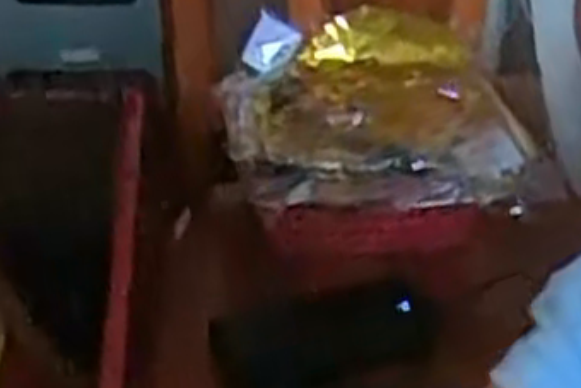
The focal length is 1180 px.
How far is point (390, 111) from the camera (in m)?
0.920
